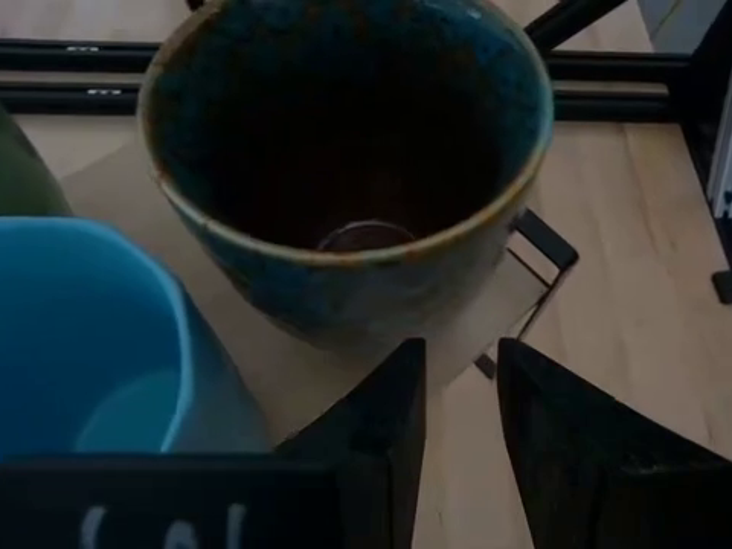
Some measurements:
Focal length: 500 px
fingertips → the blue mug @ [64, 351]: 13 centimeters
